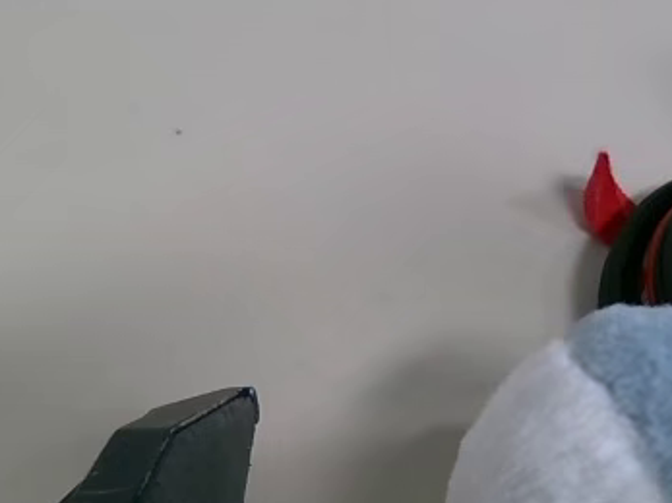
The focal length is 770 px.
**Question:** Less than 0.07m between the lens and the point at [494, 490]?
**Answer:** No.

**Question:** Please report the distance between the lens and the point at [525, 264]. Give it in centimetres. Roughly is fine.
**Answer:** ~20cm.

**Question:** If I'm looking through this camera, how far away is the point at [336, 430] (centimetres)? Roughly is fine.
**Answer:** ~15cm.

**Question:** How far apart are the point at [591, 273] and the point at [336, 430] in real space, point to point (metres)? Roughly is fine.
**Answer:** ~0.09m.

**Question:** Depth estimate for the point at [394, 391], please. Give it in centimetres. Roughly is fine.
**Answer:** ~16cm.

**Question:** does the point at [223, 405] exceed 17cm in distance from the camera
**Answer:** No.

